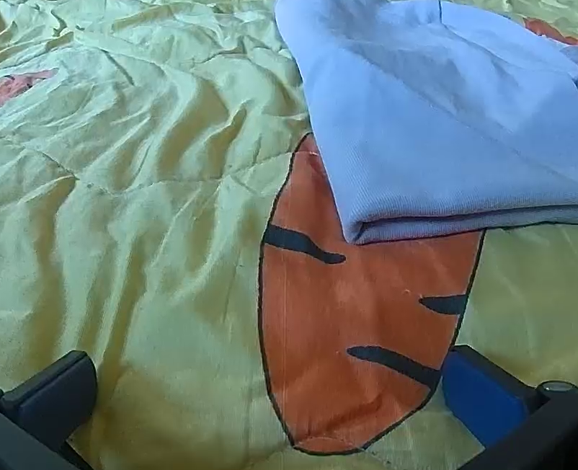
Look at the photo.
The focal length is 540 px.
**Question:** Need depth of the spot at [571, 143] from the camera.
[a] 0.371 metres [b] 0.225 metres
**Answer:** b

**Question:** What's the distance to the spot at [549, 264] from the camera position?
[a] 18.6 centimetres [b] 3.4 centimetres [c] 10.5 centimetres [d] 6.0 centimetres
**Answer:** a

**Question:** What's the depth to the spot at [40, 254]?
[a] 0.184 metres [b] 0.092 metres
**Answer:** a

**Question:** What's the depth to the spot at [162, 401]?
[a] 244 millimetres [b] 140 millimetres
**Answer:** b

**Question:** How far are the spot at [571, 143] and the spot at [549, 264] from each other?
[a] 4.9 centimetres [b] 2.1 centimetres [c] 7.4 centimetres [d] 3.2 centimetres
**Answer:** c

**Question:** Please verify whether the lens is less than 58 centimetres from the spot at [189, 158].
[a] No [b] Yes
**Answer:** b

